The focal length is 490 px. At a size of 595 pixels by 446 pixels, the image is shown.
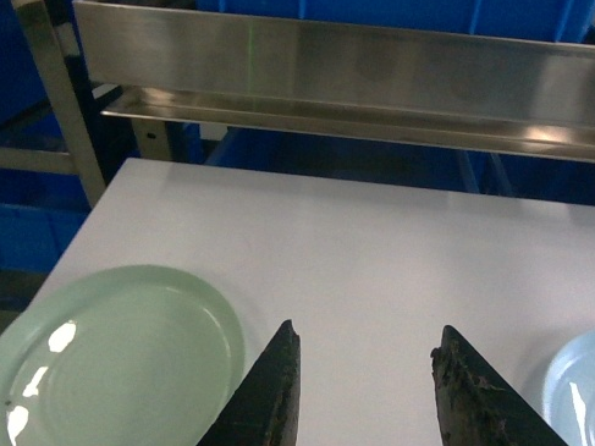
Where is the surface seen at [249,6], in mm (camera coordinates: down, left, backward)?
(-175, 38, -394)

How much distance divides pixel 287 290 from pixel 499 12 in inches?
10.91

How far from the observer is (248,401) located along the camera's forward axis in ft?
0.243

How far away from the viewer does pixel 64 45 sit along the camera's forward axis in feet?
1.845

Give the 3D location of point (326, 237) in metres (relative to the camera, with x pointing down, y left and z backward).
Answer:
(0.014, -0.028, -0.462)

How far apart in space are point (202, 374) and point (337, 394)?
0.100 m

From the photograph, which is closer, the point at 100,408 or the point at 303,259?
the point at 100,408

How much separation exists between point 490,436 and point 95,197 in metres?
0.715

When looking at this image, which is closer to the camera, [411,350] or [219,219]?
[411,350]

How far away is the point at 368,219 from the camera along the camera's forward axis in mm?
479

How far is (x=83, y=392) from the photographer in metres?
0.348

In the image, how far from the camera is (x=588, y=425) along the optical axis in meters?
0.325

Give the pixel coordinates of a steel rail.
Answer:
(386, 77)

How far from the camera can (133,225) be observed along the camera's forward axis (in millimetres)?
472

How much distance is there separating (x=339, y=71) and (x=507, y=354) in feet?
0.873

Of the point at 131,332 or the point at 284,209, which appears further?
the point at 284,209

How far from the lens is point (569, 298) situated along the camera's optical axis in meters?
0.408

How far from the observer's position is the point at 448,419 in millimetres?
87

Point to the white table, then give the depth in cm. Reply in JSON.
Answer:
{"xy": [362, 231], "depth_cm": 46.7}
